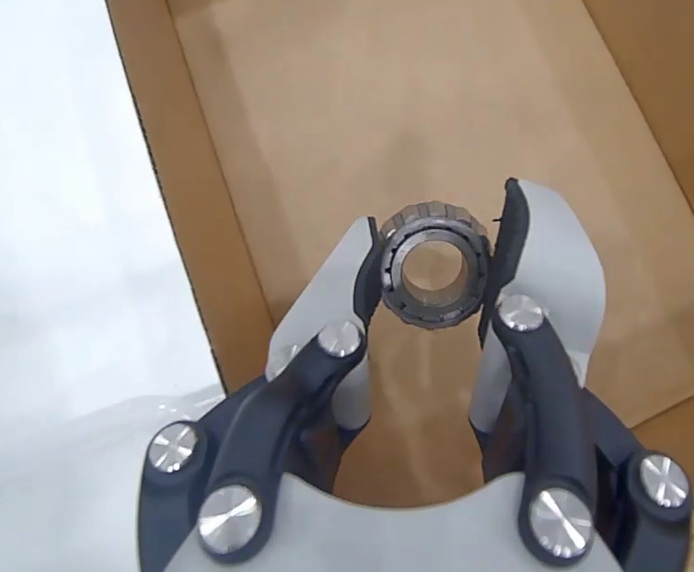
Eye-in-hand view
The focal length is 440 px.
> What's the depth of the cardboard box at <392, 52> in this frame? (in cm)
Approximately 19.8 centimeters.
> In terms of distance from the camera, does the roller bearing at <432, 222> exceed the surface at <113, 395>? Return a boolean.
False
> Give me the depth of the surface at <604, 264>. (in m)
Approximately 0.182 meters.
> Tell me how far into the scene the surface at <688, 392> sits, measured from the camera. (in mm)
Approximately 175 millimeters.
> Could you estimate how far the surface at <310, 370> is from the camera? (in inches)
Approximately 3.4 inches.
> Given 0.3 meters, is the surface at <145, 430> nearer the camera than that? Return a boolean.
True
